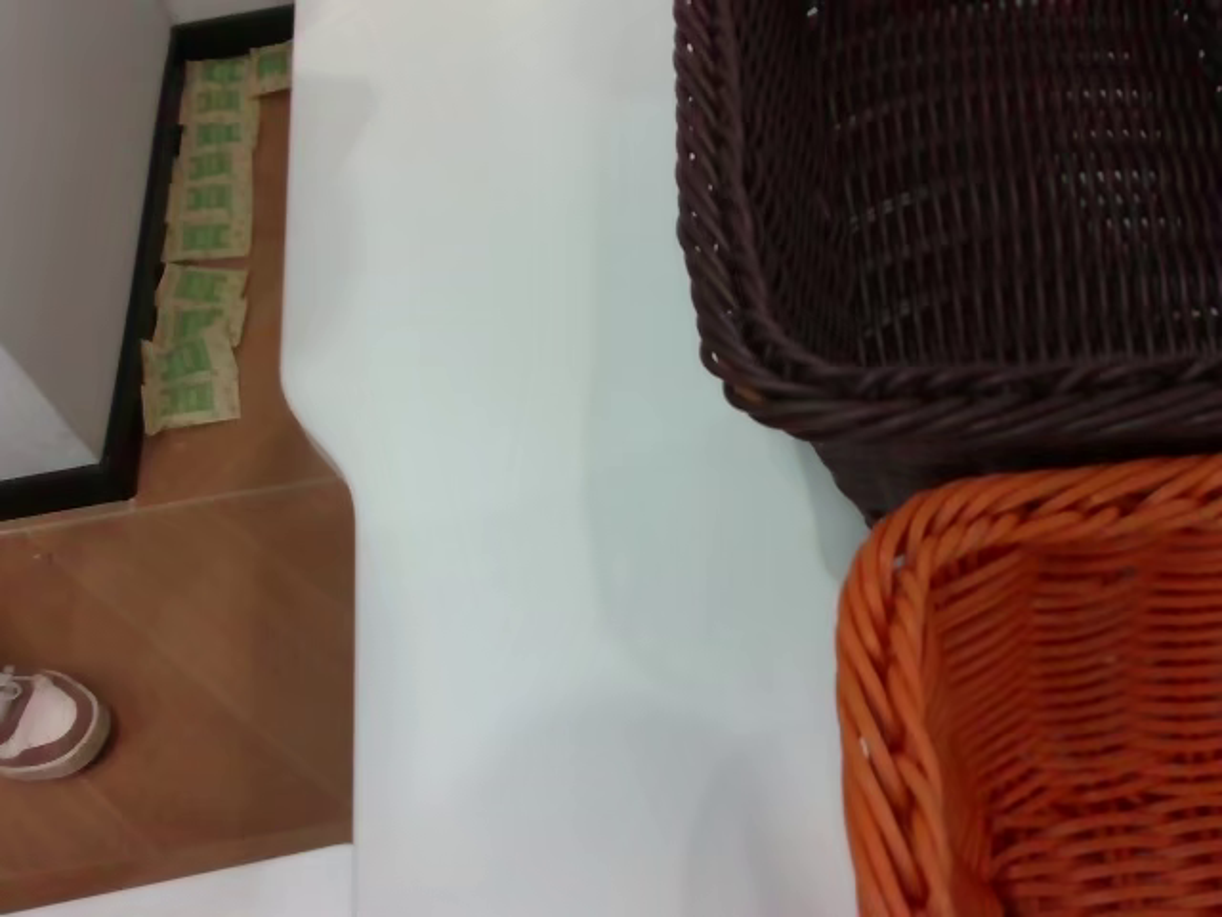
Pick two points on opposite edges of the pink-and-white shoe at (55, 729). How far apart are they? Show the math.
Physical size ≈ 10.7 cm
Opposite edges: (55, 671), (55, 778)
Size in pixels = 778 − 671 = 107 px
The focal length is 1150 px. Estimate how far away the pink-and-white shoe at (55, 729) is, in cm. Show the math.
Distance from the camera = focal length × physical size ÷ size in pixels = 1150 × 10.7 ÷ 107 = 115.0 cm
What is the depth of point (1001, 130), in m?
0.390
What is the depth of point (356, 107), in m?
0.447
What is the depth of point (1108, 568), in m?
0.239
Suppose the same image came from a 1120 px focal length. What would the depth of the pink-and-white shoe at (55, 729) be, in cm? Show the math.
Distance from the camera = focal length × physical size ÷ size in pixels = 1120 × 10.7 ÷ 107 = 112.0 cm
